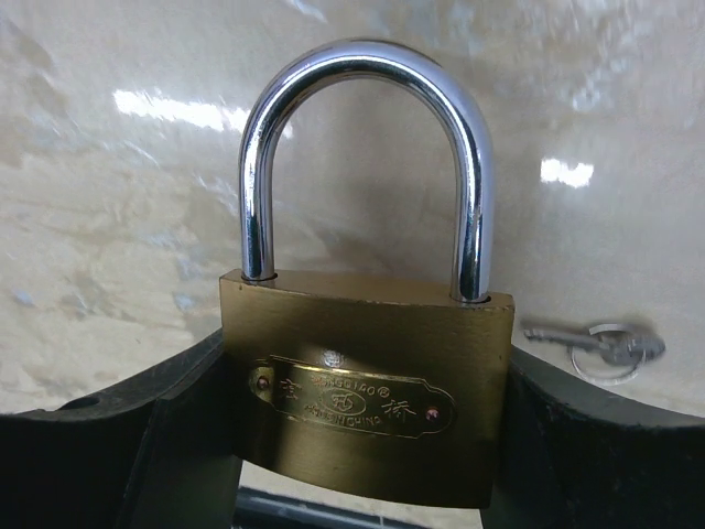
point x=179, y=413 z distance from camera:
7.9 cm
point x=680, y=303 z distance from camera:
13.4 cm
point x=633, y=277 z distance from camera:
13.1 cm
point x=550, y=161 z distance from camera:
11.7 cm
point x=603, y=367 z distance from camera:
15.1 cm
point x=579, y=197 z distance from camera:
12.1 cm
